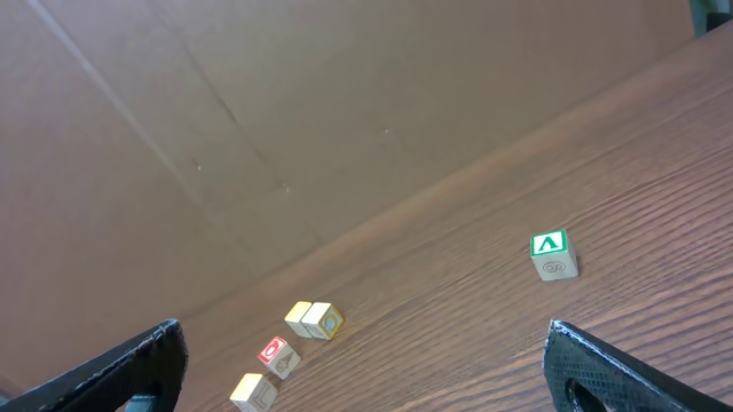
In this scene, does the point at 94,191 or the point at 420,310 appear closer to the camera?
the point at 420,310

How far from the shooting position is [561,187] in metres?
0.424

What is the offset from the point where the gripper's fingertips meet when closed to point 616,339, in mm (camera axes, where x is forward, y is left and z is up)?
(158, -174, -58)

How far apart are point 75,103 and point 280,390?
1.747 feet

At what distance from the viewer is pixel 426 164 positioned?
612 mm

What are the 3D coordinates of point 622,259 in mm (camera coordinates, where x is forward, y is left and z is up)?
(303, -213, -45)

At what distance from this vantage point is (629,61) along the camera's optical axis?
558mm

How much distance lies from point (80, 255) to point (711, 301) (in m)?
0.866

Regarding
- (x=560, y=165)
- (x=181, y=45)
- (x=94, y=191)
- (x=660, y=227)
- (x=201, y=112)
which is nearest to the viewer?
(x=660, y=227)

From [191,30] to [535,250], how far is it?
1.759ft

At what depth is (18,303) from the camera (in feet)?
2.368

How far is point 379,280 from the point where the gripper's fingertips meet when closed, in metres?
0.382

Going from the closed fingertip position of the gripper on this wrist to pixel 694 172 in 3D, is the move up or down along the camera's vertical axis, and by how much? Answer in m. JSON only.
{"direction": "up", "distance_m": 0.064}

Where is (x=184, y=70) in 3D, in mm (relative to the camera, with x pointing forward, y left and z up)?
(554, 267, 201)

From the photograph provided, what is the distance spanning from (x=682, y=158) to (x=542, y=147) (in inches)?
7.13

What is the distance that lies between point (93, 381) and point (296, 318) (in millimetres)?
396

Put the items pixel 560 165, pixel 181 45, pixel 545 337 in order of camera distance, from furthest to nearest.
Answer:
pixel 181 45, pixel 560 165, pixel 545 337

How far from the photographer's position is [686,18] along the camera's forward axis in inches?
21.14

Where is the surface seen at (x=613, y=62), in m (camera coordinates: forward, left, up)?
(0.558, -0.379, 0.215)

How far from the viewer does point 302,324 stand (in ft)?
1.423

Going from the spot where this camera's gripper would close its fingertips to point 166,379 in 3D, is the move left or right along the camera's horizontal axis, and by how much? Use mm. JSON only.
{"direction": "left", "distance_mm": 46}

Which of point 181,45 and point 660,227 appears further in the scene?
point 181,45

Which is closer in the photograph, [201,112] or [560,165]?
[560,165]

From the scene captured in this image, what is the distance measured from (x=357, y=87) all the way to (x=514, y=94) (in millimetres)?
243

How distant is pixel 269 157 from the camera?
0.607 metres

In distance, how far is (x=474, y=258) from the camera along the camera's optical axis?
0.407 metres

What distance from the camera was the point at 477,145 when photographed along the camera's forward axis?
60.3 cm
